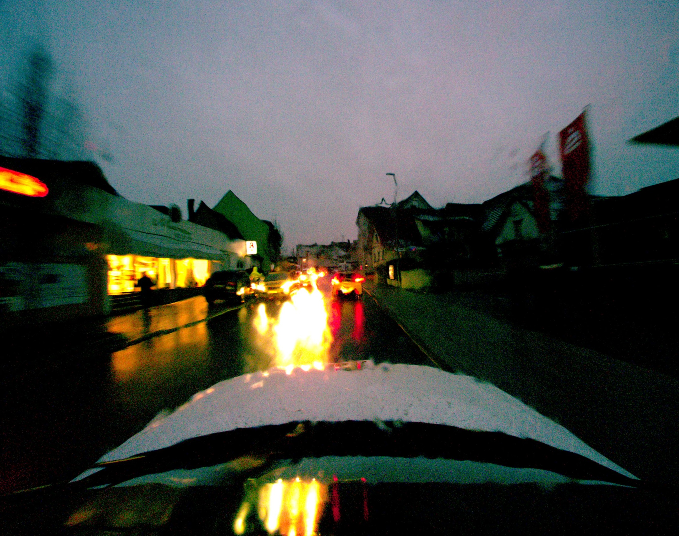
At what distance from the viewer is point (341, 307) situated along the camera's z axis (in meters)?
13.0

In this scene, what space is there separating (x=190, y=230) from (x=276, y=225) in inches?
363

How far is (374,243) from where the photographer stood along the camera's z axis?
3524 centimetres

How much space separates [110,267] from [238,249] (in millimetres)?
13888

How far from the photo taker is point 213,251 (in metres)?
18.0

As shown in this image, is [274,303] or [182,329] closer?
[182,329]

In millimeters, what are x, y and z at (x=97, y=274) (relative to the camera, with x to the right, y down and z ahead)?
(-9820, 296, 10122)

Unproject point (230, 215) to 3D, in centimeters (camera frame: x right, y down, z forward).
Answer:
(-1685, -751, 3749)

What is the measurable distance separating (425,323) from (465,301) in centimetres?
375

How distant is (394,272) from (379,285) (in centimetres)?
250

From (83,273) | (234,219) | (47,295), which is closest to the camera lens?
(47,295)

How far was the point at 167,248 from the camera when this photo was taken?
1279 centimetres

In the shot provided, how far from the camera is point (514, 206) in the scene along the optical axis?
72.6 ft

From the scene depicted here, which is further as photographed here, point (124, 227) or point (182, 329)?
point (124, 227)

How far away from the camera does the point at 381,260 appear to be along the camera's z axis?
104 ft

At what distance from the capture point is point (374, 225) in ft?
115

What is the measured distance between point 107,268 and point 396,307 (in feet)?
39.0

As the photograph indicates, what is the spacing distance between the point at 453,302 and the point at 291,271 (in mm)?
9778

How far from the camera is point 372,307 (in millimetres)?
10076

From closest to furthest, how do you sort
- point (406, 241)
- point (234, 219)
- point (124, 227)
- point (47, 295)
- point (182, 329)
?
point (182, 329) → point (47, 295) → point (124, 227) → point (406, 241) → point (234, 219)

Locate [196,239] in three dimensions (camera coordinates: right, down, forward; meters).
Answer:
(-10.02, -1.82, 17.19)

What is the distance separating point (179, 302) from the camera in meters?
13.7

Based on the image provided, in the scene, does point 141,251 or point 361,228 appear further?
point 361,228
